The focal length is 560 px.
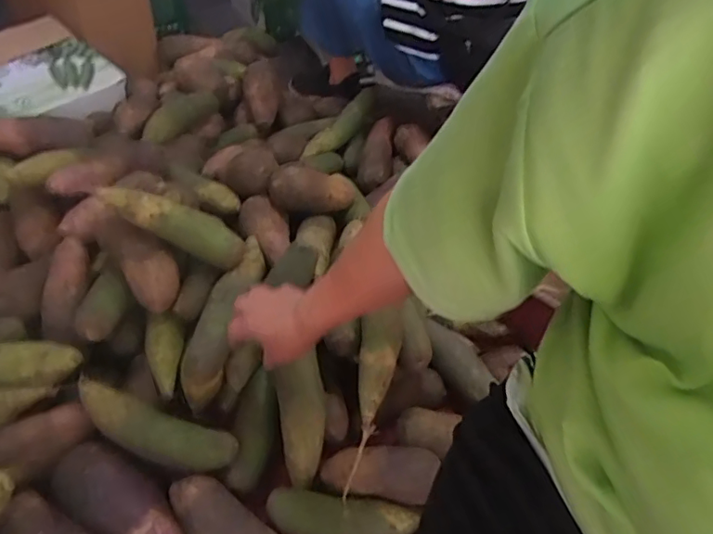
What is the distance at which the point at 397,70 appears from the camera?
1060 millimetres

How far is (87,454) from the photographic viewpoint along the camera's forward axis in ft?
2.128

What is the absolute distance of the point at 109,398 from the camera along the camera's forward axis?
25.63 inches

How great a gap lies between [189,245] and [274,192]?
0.175m

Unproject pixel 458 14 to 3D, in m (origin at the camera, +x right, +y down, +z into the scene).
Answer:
(0.175, -0.435, 0.963)

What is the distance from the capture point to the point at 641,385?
21.4 centimetres

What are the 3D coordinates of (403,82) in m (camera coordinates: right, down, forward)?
(0.089, -0.353, 1.069)

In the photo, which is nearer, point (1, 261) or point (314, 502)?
point (314, 502)

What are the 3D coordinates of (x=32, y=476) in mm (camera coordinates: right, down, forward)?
(-355, 230, 615)

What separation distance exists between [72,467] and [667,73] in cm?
68.5

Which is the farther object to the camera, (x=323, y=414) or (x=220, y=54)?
(x=220, y=54)

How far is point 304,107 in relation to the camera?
127.1cm

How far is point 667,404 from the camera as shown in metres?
0.202

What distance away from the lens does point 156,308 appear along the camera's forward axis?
0.722 m

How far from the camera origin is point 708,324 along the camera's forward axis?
0.189 m

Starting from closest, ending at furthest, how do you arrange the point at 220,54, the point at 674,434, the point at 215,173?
the point at 674,434 → the point at 215,173 → the point at 220,54

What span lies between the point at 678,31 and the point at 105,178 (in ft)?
2.793

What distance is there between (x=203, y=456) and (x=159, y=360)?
0.485ft

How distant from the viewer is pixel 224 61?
4.344ft

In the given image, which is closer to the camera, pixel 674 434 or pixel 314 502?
pixel 674 434

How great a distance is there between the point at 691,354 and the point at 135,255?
0.663 metres

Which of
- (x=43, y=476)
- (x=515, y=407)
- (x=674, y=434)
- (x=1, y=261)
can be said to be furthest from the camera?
(x=1, y=261)

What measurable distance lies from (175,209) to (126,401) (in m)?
0.243
